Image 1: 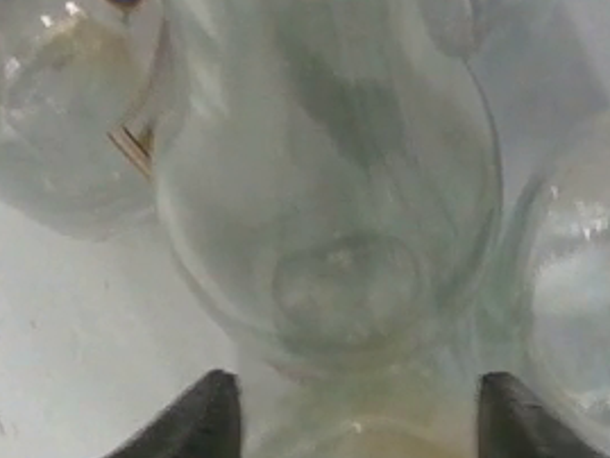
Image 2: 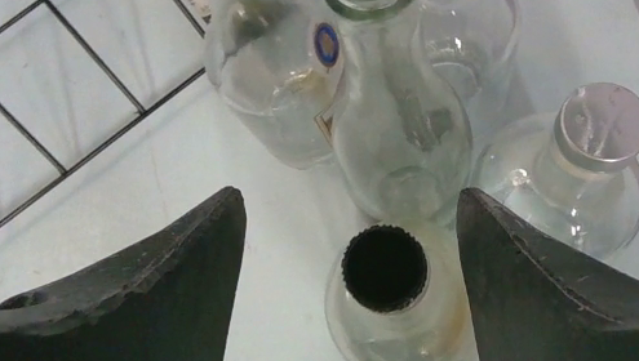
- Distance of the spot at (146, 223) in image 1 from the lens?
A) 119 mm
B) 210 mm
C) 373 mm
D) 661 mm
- C)
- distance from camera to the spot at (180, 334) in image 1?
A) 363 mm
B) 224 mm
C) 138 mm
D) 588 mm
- A)
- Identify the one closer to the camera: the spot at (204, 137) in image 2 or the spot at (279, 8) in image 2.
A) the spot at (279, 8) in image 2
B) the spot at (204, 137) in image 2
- A)
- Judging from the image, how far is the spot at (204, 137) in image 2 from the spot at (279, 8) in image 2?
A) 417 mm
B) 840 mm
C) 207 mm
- C)
